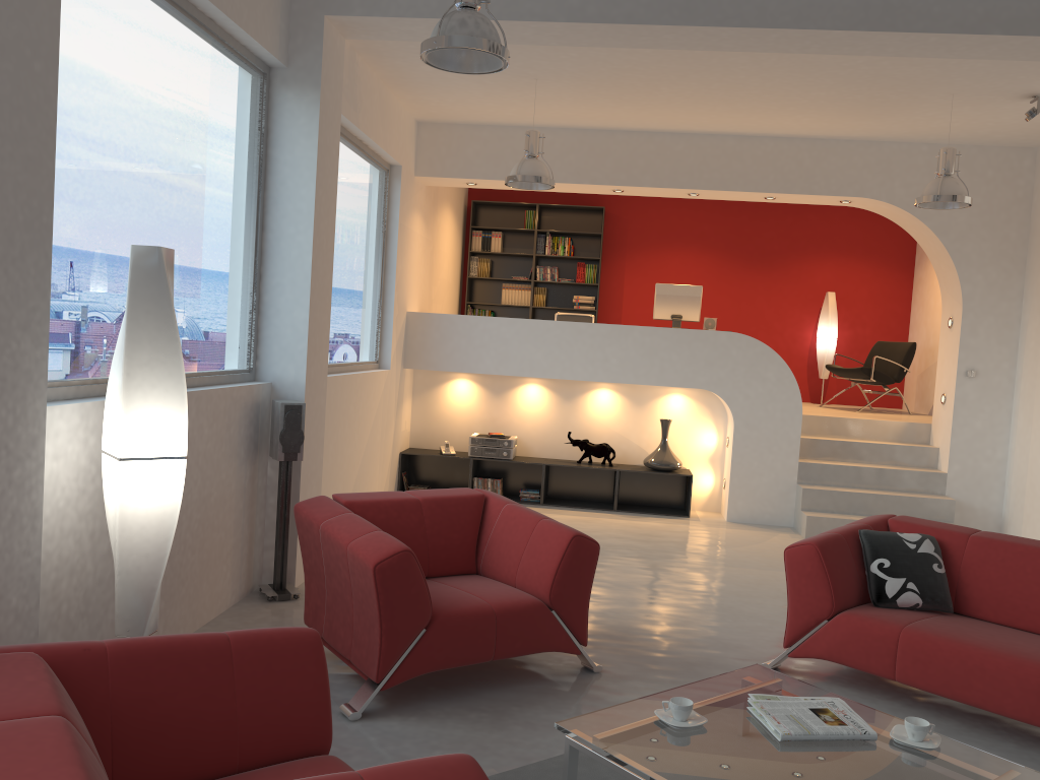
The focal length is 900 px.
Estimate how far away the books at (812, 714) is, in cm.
309.6
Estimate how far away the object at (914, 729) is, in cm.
299.5
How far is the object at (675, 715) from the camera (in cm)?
303.5
